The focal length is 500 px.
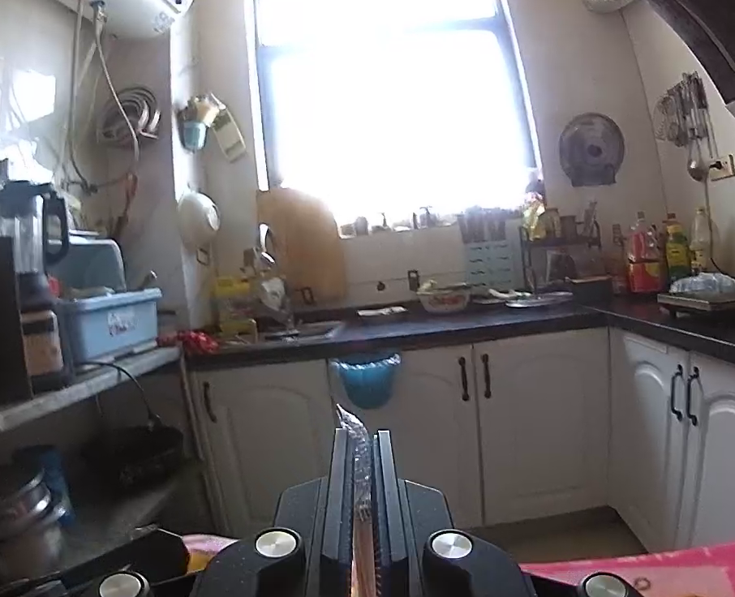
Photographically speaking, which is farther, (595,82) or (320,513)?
(595,82)

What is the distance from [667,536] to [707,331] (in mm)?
549

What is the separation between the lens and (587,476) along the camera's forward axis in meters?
1.36

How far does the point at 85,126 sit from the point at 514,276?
1.69m

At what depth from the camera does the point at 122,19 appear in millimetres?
1425

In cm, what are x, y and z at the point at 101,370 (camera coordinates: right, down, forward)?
(-61.3, 15.9, 102.2)

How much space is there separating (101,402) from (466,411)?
3.866ft

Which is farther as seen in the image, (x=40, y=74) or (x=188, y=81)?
(x=188, y=81)

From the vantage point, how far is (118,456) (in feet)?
3.95

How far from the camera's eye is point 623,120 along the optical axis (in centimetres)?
178.9

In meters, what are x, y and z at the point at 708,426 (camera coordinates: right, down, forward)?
(0.692, 0.248, 0.812)

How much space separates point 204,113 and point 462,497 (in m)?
1.66

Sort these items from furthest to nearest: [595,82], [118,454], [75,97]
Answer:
[595,82]
[75,97]
[118,454]

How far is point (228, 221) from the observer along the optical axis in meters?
1.94

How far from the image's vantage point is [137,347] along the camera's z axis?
4.144 feet

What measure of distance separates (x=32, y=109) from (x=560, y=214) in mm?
1909

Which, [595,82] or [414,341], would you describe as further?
[595,82]

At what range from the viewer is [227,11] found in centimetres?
195.7

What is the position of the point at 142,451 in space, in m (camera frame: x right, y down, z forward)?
(-0.626, 0.419, 1.240)

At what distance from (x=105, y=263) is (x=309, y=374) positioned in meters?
0.71

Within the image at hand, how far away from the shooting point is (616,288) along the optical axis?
164.6 centimetres

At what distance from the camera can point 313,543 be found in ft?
0.27

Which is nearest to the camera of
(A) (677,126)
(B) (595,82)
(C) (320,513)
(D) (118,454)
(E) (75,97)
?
(C) (320,513)
